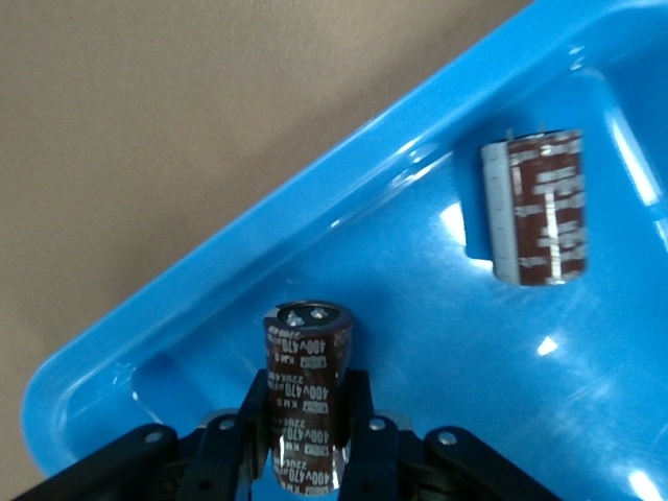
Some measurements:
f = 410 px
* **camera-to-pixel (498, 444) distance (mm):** 173
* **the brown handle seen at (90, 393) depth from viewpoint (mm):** Not in this picture.
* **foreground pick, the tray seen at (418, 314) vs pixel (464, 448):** pixel (464, 448)
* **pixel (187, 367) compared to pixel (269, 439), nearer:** pixel (269, 439)
